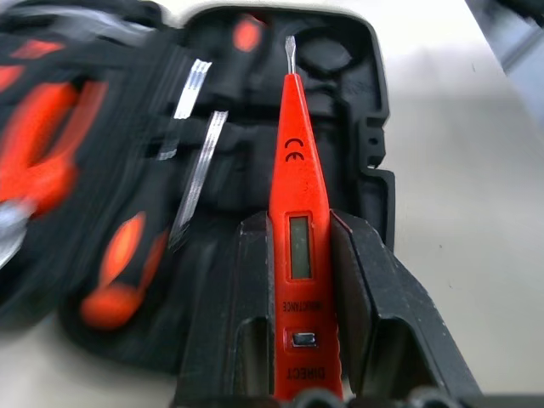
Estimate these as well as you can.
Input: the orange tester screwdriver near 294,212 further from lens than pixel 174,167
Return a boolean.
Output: False
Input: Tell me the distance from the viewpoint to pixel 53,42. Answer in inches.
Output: Looks like 8.6 in.
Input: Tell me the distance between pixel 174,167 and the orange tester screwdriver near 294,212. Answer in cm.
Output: Roughly 10.3 cm in a straight line.
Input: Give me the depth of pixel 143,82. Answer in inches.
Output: Around 7.9 in.
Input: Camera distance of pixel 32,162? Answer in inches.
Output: It's roughly 6.6 in from the lens.
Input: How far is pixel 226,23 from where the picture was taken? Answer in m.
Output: That's 0.234 m.
